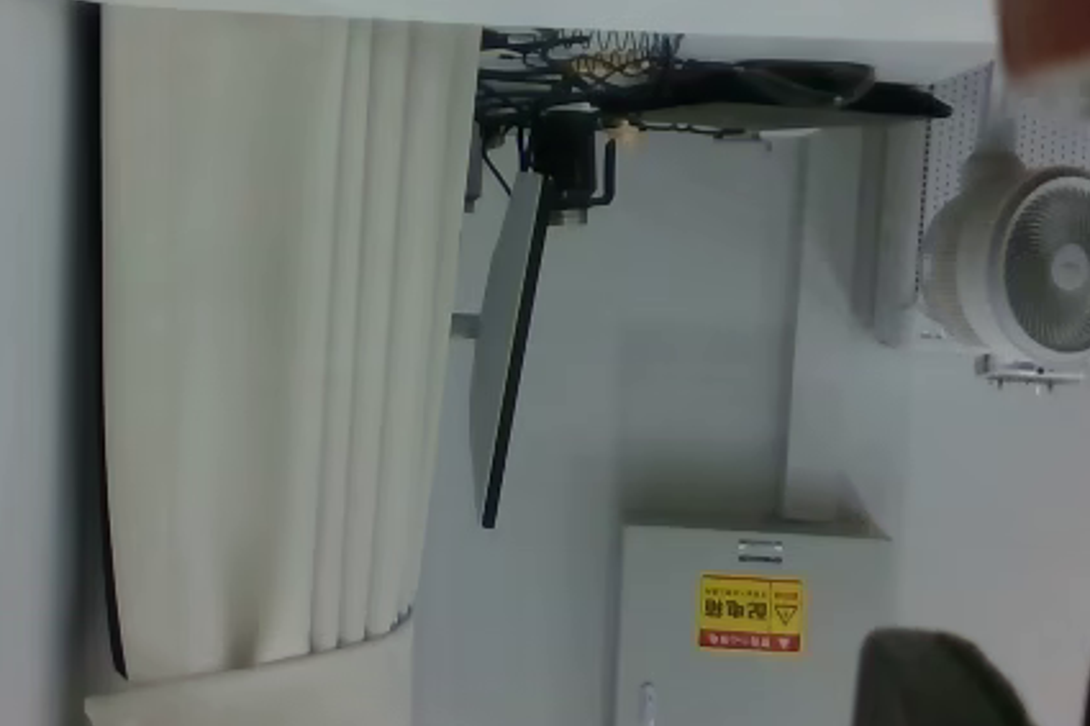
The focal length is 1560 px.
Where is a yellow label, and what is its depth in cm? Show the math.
Pixel: (752, 611)
Endpoints: (696, 610), (803, 618)
Size in the image = sqrt((803 - 696)^2 + (618 - 610)^2) = 107 px
Actual size ≈ 21.9 cm
Depth = focal length * actual size / size in the image = 1560 * 21.9 / 107 = 319.3 cm
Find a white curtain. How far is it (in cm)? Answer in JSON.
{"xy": [278, 457], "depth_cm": 73.7}
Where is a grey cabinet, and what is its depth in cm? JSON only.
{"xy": [745, 701], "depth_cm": 328.0}
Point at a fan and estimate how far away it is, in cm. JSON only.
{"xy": [1029, 273], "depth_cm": 283.8}
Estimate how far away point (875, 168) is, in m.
3.214
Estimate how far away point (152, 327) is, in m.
0.715
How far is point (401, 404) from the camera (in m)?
0.799
